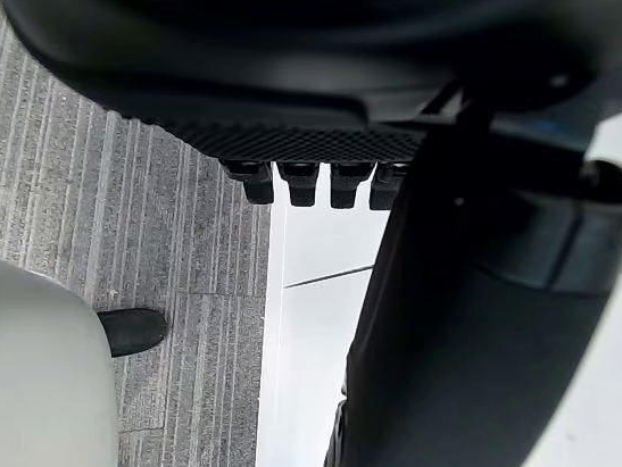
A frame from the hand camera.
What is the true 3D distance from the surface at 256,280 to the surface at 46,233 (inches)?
Roughly 12.5 in in a straight line.

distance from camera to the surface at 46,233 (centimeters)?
It's 51.2 cm away.

